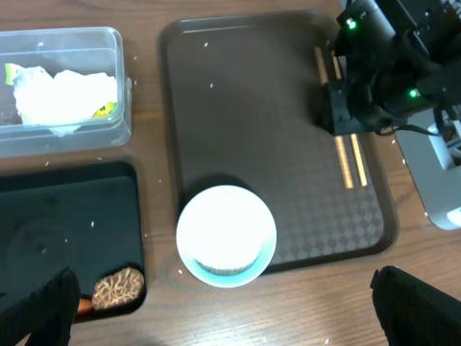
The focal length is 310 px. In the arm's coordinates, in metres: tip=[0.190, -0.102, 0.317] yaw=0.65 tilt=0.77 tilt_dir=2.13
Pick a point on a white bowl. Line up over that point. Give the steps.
White bowl: at (227, 230)
Spot straight below the gripper: (204, 277)
Error right in the picture ≈ 0.028 m
Error up in the picture ≈ 0.059 m
Picture right, in the arm's axes = (cos(yaw), sin(yaw)) = (cos(0.65), sin(0.65)) = (0.796, 0.605)
Picture up, in the arm's axes = (-sin(yaw), cos(yaw)) = (-0.605, 0.796)
Move = error right · picture right + error up · picture up = 0.028 · (0.796, 0.605) + 0.059 · (-0.605, 0.796) = (-0.013, 0.064) m
Target = tip + move = (0.190, -0.102) + (-0.013, 0.064) = (0.177, -0.038) m
Length of the move = √((-0.013)² + 0.064²) = 0.065 m
Lined up before moving (within 0.02 m)? 0.065 ≥ 0.02, so no
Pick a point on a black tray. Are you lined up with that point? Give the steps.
Black tray: at (241, 76)
Spot straight below the gripper: (204, 277)
Error right in the picture ≈ 0.050 m
Error up in the picture ≈ 0.302 m
Picture right, in the arm's axes = (cos(yaw), sin(yaw)) = (cos(0.65), sin(0.65)) = (0.796, 0.605)
Picture up, in the arm's axes = (-sin(yaw), cos(yaw)) = (-0.605, 0.796)
Move = error right · picture right + error up · picture up = 0.050 · (0.796, 0.605) + 0.302 · (-0.605, 0.796) = (-0.143, 0.271) m
Target = tip + move = (0.190, -0.102) + (-0.143, 0.271) = (0.047, 0.169) m
Length of the move = √((-0.143)² + 0.271²) = 0.306 m
Lined up (within 0.02 m)? 0.306 ≥ 0.02, so no
